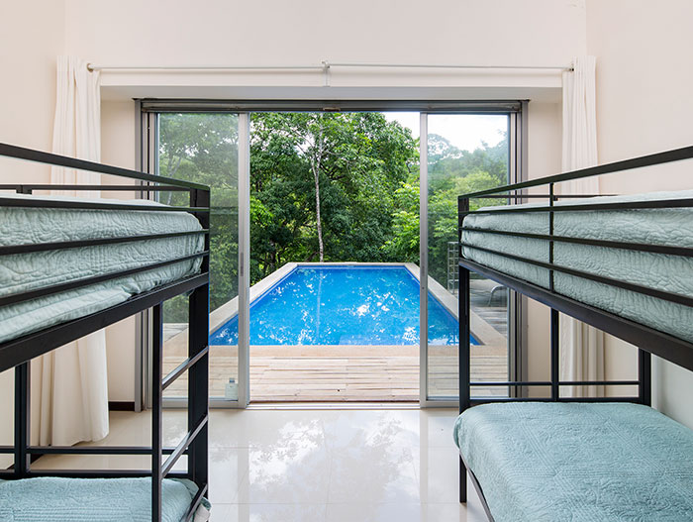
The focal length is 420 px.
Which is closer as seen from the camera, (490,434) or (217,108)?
(490,434)

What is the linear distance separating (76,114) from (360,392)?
2643 mm

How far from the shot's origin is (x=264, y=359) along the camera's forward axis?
4086mm

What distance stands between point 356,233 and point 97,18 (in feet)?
21.6

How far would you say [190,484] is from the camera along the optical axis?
5.24ft

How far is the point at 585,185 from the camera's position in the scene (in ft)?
8.07

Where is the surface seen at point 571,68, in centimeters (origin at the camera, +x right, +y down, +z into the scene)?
(136, -116, 253)

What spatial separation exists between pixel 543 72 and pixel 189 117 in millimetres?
2334

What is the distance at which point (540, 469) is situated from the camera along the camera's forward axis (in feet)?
4.27

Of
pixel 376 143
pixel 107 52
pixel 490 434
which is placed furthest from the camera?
pixel 376 143

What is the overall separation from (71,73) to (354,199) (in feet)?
21.6

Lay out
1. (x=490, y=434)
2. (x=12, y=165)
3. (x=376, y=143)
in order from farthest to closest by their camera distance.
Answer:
(x=376, y=143) > (x=12, y=165) > (x=490, y=434)

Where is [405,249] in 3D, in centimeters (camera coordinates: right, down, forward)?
(121, -24, 864)

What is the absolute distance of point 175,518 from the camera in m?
1.36

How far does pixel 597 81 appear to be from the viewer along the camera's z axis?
2498 mm

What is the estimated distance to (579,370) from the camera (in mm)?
2496

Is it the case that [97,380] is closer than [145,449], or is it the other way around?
[145,449]

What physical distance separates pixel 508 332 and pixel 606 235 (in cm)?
221

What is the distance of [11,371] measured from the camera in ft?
7.09

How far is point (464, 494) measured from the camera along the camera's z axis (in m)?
1.93

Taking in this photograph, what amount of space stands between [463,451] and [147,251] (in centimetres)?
140

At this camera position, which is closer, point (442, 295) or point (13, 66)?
point (13, 66)

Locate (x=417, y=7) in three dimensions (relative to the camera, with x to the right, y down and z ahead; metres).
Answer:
(0.43, -1.55, 2.58)
